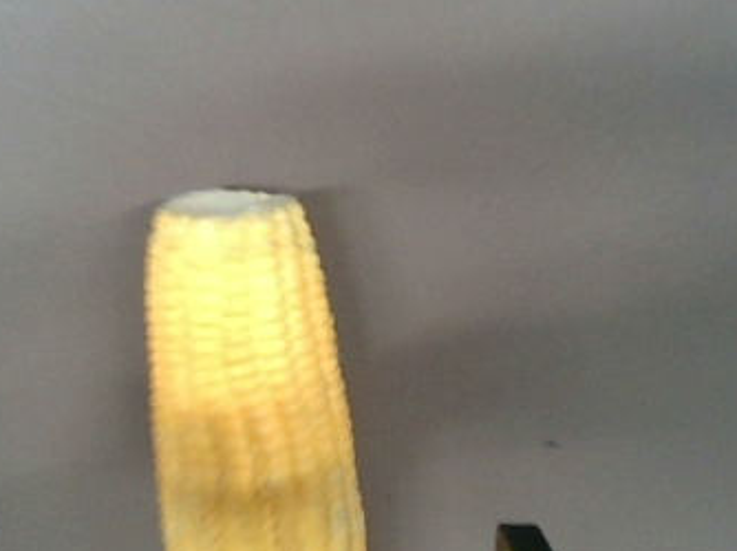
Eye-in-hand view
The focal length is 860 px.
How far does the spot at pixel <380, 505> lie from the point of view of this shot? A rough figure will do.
around 25 centimetres
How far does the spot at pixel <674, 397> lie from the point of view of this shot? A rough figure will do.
around 25 centimetres
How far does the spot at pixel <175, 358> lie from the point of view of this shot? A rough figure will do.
around 20 centimetres
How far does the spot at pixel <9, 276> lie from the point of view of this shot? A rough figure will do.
around 22 centimetres
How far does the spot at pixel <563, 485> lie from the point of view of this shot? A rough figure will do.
around 25 centimetres
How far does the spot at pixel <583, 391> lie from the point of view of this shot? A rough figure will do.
around 24 centimetres
